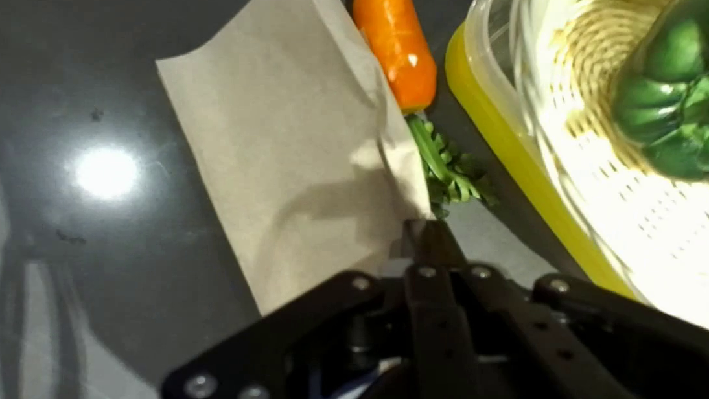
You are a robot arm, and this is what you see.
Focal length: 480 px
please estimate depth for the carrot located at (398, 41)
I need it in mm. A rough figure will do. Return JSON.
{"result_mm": 225}
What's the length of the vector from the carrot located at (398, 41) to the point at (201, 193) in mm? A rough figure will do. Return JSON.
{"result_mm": 130}
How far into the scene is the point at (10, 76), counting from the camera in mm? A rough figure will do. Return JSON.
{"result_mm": 242}
